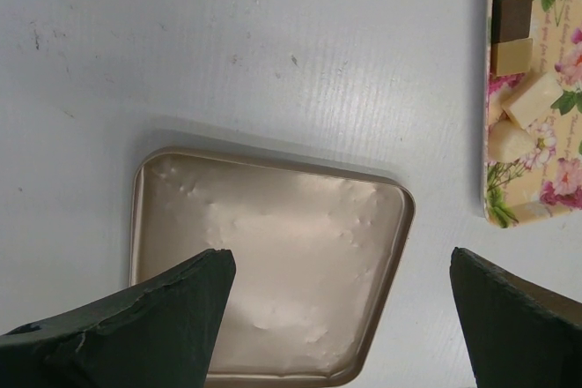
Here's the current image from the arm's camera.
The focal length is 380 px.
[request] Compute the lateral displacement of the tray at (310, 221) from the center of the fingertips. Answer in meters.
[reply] left by 0.021 meters
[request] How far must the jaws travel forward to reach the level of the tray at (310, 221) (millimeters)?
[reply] 84 millimeters
